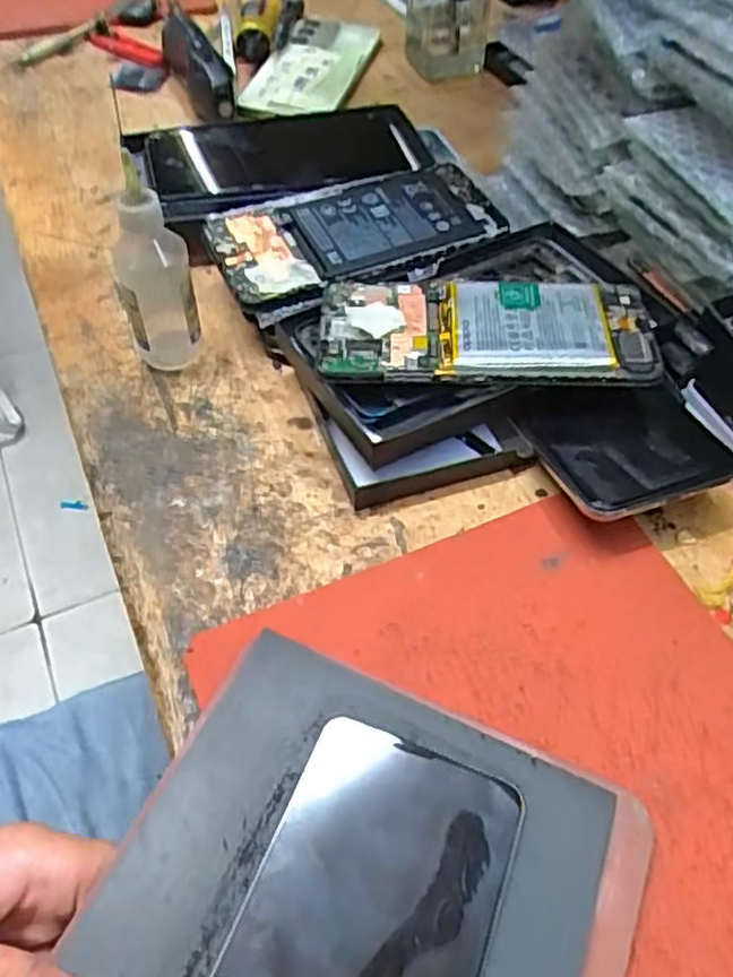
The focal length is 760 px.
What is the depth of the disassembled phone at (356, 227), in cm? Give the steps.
Edges: (219, 270), (482, 191)
Physical size across the line of sight ≈ 15.5 cm
Apparent size = √((482 − 219)² + (270 − 191)²) = 275 px
Depth = focal length × physical size ÷ apparent size = 760 × 15.5 ÷ 275 = 42.8 cm
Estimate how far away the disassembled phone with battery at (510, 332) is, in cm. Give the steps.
Edges: (319, 327), (653, 334)
Physical size across the line of sight ≈ 15.6 cm
Apparent size = √((653 − 319)² + (334 − 327)²) = 334 px
Depth = focal length × physical size ÷ apparent size = 760 × 15.6 ÷ 334 = 35.5 cm
